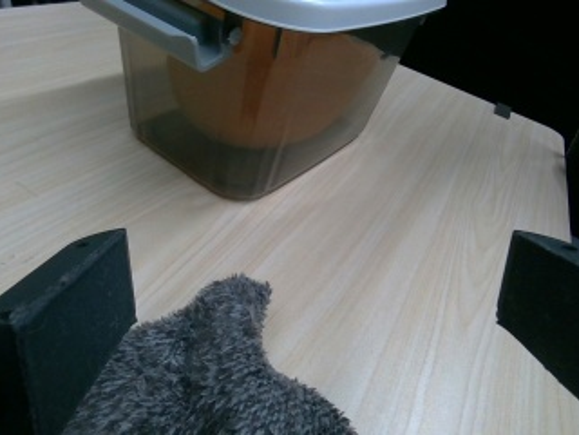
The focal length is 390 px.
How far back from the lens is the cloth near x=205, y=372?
The distance between the lens and the cloth near x=205, y=372 is 137mm.

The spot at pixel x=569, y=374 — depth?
From the lens, the spot at pixel x=569, y=374 is about 72mm away.

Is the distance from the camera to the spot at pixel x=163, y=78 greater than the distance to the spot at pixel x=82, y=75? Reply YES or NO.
NO

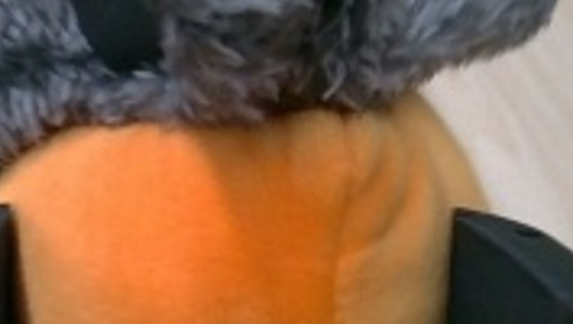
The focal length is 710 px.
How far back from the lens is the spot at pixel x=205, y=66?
The distance between the lens and the spot at pixel x=205, y=66 is 89mm.

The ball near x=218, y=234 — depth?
From the lens, the ball near x=218, y=234 is about 98mm away.

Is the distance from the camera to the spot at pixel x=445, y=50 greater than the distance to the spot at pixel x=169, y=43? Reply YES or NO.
YES

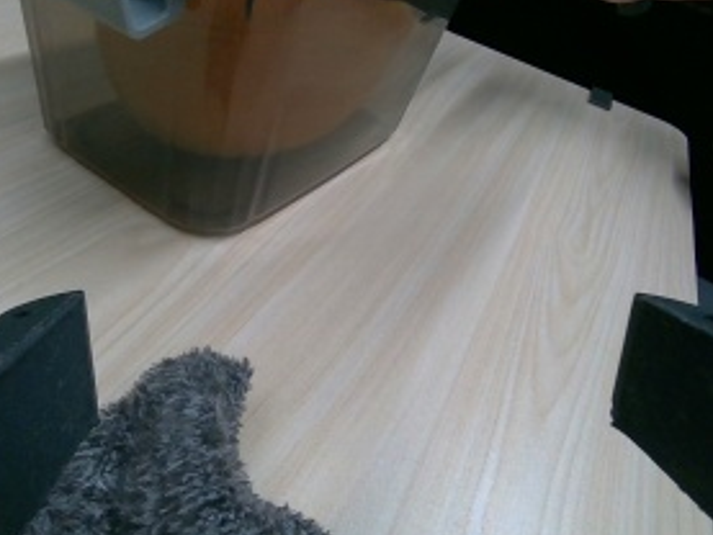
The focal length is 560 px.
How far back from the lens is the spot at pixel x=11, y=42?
The distance between the lens and the spot at pixel x=11, y=42 is 335mm.

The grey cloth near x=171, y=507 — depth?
From the lens, the grey cloth near x=171, y=507 is about 119mm away.

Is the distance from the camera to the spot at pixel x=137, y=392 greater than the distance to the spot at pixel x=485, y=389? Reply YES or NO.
NO

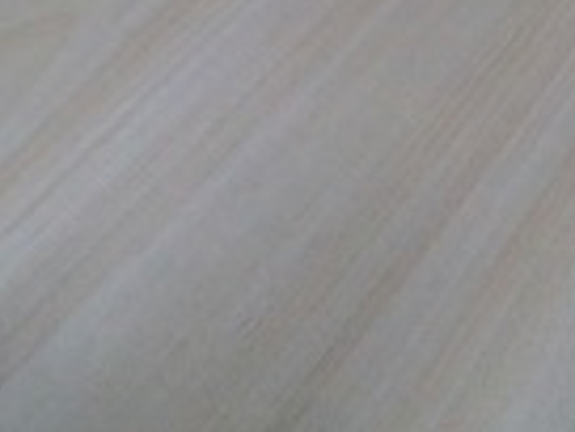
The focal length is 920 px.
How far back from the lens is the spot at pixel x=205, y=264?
The distance between the lens and the spot at pixel x=205, y=264 is 158mm.

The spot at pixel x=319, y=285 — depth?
From the lens, the spot at pixel x=319, y=285 is about 157mm away.

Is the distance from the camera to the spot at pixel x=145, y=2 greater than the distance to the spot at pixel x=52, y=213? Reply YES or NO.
YES

